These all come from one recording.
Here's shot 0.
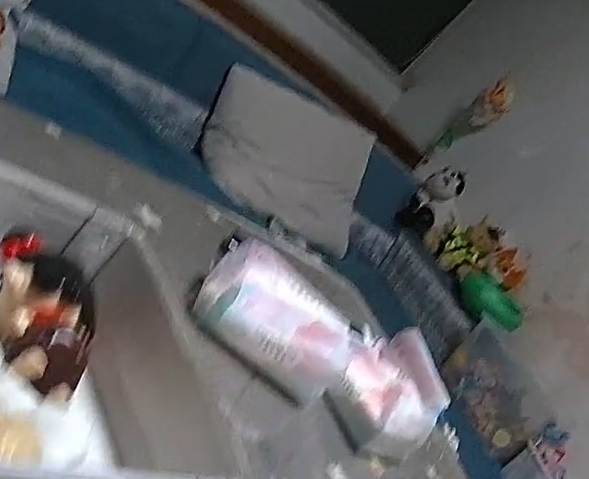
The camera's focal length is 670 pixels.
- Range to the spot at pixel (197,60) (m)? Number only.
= 2.0
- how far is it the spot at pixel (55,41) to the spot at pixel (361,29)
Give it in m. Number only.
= 1.7
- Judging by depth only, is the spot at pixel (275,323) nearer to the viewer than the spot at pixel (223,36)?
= yes
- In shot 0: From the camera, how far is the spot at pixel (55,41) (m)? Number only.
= 1.8
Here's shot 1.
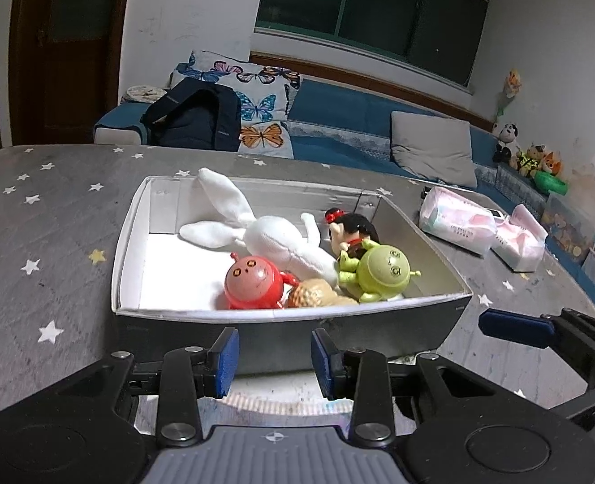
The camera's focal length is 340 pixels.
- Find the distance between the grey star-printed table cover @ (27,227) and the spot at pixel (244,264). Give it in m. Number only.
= 0.3
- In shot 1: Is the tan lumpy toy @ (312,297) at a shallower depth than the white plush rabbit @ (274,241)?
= yes
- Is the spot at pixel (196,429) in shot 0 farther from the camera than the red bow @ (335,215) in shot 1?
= no
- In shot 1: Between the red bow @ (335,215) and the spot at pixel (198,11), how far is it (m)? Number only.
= 1.8
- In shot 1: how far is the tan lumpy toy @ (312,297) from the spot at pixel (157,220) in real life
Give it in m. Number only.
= 0.2
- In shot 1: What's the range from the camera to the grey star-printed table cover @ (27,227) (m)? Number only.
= 0.3
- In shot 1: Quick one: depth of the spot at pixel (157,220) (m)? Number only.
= 0.3
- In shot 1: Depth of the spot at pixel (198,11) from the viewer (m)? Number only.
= 1.5
